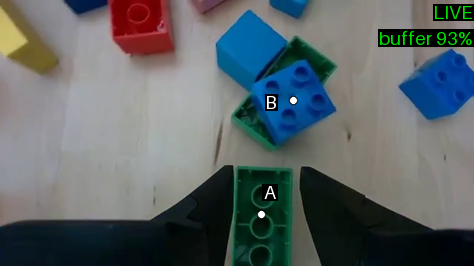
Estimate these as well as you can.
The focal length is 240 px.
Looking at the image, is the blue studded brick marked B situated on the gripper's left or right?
right
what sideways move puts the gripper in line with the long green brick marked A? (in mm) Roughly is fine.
2 mm right
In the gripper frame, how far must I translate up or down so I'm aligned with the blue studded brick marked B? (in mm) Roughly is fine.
31 mm up
